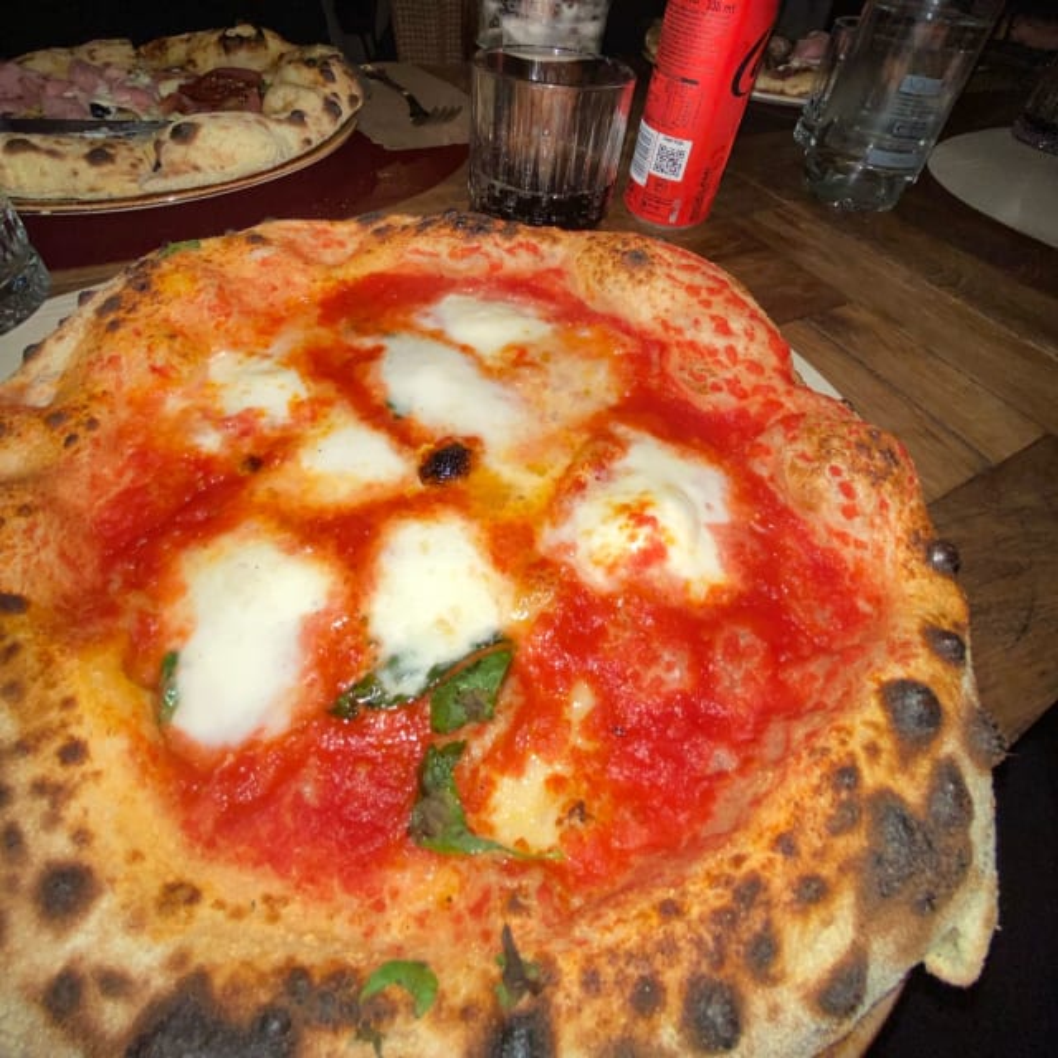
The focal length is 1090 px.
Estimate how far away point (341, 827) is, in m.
0.333
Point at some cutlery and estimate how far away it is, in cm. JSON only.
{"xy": [410, 100], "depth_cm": 74.0}
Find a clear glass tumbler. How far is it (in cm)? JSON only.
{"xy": [546, 134], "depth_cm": 60.3}
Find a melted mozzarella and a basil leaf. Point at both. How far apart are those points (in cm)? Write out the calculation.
Melted mozzarella: at (243, 638), depth ≈ 34.5 cm
Basil leaf: at (443, 685), depth ≈ 34.3 cm
Gap across the image ≈ 6.5 cm
Depth gap = 34.5 - 34.3 = 0.2 cm
Straight-line distance = sqrt(gap across the image^2 + depth gap^2) = sqrt(6.5^2 + 0.2^2) = 6.5 cm
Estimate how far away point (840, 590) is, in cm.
38.4
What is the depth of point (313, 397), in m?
0.405
